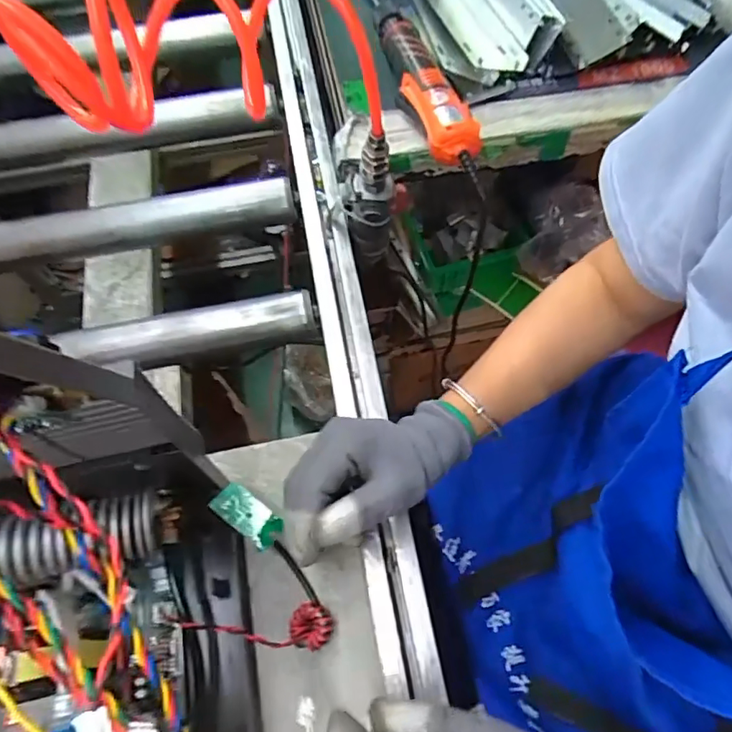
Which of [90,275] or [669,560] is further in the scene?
[90,275]

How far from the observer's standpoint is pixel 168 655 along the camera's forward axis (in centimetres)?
36.0

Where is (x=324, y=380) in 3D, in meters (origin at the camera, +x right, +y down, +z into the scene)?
(-0.085, 0.031, 1.122)

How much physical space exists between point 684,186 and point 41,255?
0.59 meters

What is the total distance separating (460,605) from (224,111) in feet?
2.00

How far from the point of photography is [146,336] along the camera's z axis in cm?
51.4

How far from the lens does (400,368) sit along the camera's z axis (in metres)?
1.09

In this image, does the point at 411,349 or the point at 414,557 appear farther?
the point at 411,349

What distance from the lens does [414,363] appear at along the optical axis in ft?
3.58

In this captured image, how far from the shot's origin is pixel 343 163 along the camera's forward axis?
54.1cm

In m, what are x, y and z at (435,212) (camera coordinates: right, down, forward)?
(0.109, -0.237, 0.832)

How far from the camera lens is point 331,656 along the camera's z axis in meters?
0.37

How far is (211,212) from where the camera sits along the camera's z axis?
1.887ft

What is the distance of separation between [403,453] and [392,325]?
1.723 feet

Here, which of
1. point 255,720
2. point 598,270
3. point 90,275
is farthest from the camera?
point 90,275

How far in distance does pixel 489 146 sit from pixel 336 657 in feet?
1.60

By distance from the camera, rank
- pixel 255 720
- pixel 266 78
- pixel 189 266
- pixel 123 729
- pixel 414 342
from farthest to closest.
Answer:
pixel 189 266 > pixel 414 342 > pixel 266 78 > pixel 255 720 > pixel 123 729

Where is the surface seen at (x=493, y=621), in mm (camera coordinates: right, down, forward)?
(117, 234, 482)

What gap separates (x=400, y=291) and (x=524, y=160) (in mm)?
345

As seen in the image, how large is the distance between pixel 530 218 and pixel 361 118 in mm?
436

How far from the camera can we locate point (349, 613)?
14.87 inches

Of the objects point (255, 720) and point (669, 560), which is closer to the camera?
point (669, 560)

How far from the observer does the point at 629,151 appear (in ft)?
1.08
